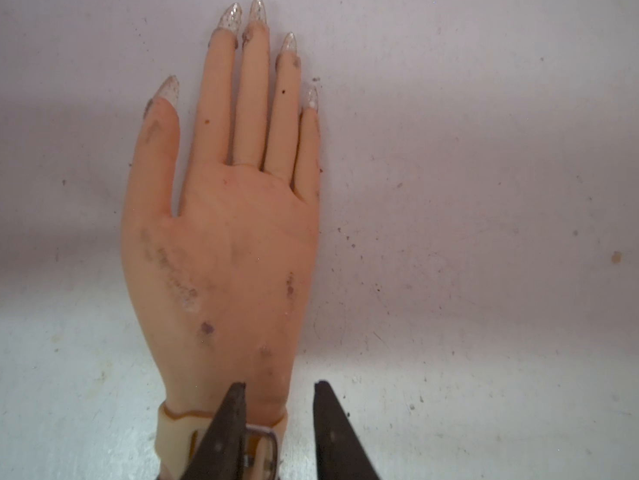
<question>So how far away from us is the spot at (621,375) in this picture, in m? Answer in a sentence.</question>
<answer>The z-distance from the camera to the spot at (621,375) is 0.185 m.</answer>
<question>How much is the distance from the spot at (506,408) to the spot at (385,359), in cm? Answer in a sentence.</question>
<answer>As the crow flies, the spot at (506,408) to the spot at (385,359) is 7.1 cm.</answer>
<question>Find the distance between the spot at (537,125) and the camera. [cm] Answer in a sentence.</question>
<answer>From the viewpoint of this photo, the spot at (537,125) is 19.4 cm away.</answer>
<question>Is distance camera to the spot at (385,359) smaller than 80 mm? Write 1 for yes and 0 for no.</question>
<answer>0</answer>
